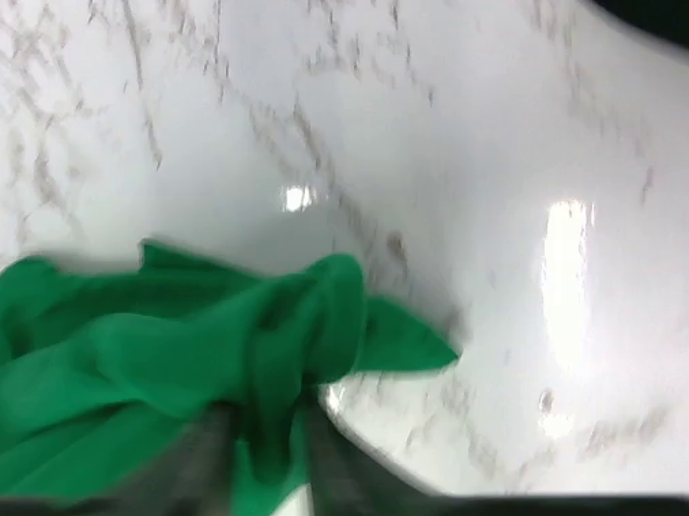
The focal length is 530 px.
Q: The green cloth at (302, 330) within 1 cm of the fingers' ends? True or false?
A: False
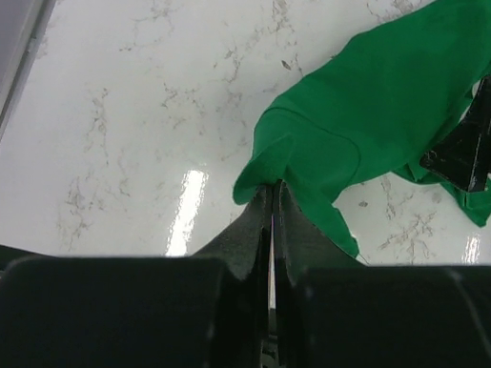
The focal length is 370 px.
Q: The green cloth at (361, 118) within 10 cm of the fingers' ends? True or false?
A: False
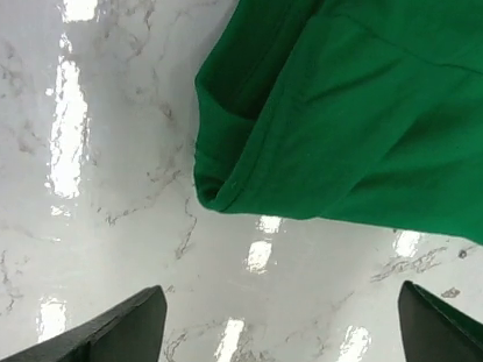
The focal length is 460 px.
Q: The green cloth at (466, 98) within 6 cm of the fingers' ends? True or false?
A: False
